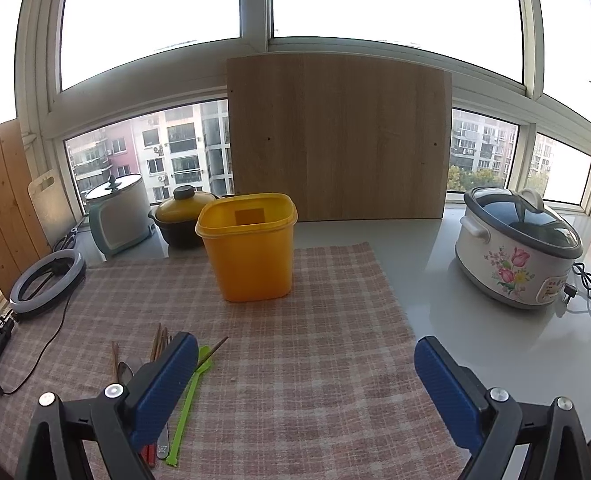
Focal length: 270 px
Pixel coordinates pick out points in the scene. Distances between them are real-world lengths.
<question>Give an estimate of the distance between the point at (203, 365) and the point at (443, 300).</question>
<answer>15.6 inches</answer>
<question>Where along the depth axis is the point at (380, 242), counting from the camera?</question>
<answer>23.1 inches</answer>
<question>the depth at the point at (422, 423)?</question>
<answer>9.3 inches</answer>
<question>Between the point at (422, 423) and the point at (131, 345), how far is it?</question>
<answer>16.7 inches</answer>
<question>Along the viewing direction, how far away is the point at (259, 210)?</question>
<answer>18.2 inches</answer>
